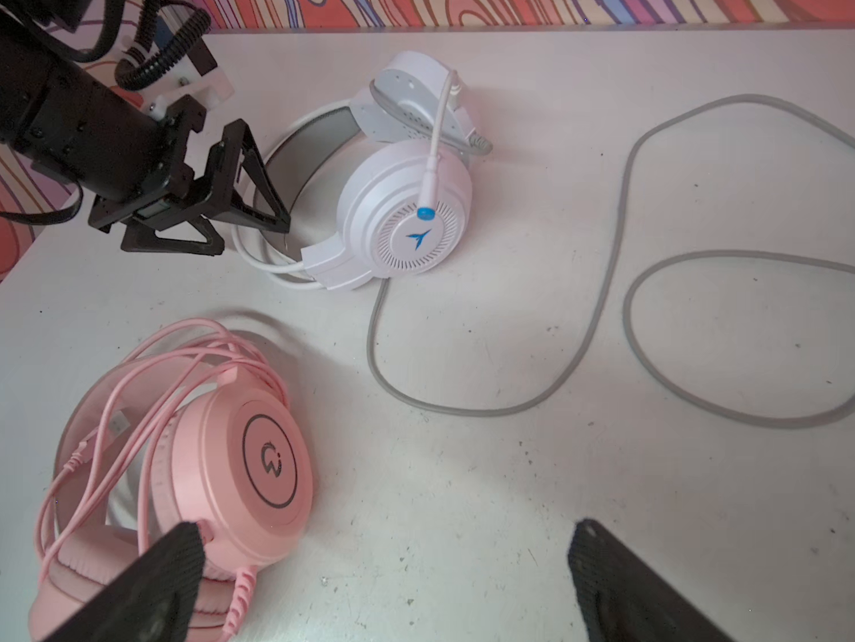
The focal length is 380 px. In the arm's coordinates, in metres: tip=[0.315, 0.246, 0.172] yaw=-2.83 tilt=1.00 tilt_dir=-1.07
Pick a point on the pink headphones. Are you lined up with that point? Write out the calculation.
Pink headphones: at (226, 472)
Going straight down, the gripper lands at: (456, 544)
Gap right in the image ≈ -0.099 m
Gap up in the image ≈ 0.031 m
Image right, in the arm's axes = (cos(yaw), sin(yaw)) = (cos(-2.83), sin(-2.83)) = (-0.952, -0.307)
Image up, in the arm's axes = (-sin(yaw), cos(yaw)) = (0.307, -0.952)
Move = gap right * image right + gap up * image up = -0.099 * (-0.952, -0.307) + 0.031 * (0.307, -0.952) = (0.104, 0.001) m
Goal = tip + move = (0.315, 0.246) + (0.104, 0.001) = (0.419, 0.247) m
Distance to move = sqrt(0.104^2 + 0.001^2) = 0.104 m
Lined up (within 0.02 m)? 0.104 >= 0.02, so no
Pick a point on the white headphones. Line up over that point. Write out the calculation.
White headphones: at (405, 201)
Going straight down, the gripper lands at: (456, 544)
Gap right in the image ≈ -0.004 m
Gap up in the image ≈ 0.174 m
Image right, in the arm's axes = (cos(yaw), sin(yaw)) = (cos(-2.83), sin(-2.83)) = (-0.952, -0.307)
Image up, in the arm's axes = (-sin(yaw), cos(yaw)) = (0.307, -0.952)
Move = gap right * image right + gap up * image up = -0.004 * (-0.952, -0.307) + 0.174 * (0.307, -0.952) = (0.057, -0.164) m
Goal = tip + move = (0.315, 0.246) + (0.057, -0.164) = (0.372, 0.082) m
Distance to move = sqrt(0.057^2 + (-0.164)^2) = 0.174 m
Lined up already (within 0.02 m)? 0.174 >= 0.02, so no
